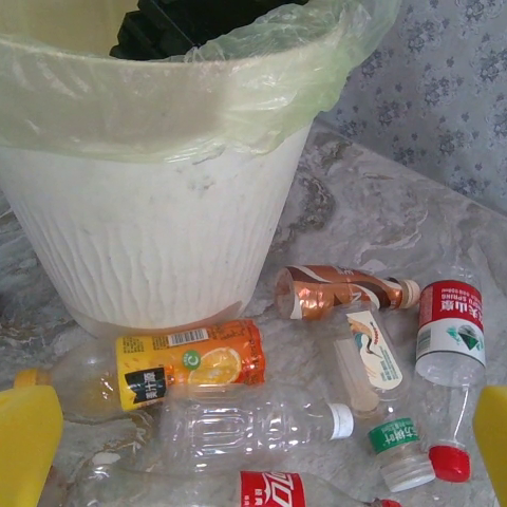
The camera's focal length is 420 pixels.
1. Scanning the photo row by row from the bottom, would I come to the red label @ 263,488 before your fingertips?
Yes.
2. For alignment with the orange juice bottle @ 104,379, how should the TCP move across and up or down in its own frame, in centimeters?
Move 12.8 cm left and 16.0 cm down.
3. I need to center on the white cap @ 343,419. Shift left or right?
Going by the photo, right.
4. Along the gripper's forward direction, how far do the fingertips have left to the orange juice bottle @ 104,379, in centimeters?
18.3 cm more.
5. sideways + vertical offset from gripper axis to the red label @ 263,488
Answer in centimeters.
Shift 0.1 cm left and 20.3 cm down.
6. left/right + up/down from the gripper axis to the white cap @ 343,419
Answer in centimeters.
You'd move 6.8 cm right and 21.1 cm down.
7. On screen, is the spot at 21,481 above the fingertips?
No.
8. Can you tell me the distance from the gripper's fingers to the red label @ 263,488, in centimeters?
Around 23.7 cm, I'd say.
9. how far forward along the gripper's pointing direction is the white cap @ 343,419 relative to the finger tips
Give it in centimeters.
Roughly 19.2 cm ahead of the tips.
